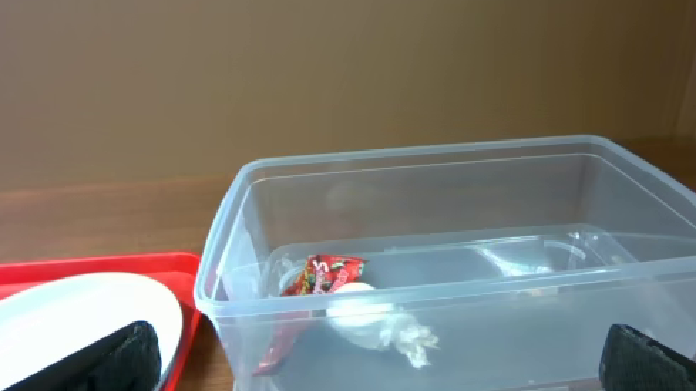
### How far does the camera sit from the white tissue @ (386, 327) (m)? Leave out the unit.
0.245

### How far does the camera sit from the red wrapper @ (312, 276) (m)? Leave out the unit.
0.392

### How far does the camera sit from the spot at (554, 337) (m)? Leave out the unit.
0.258

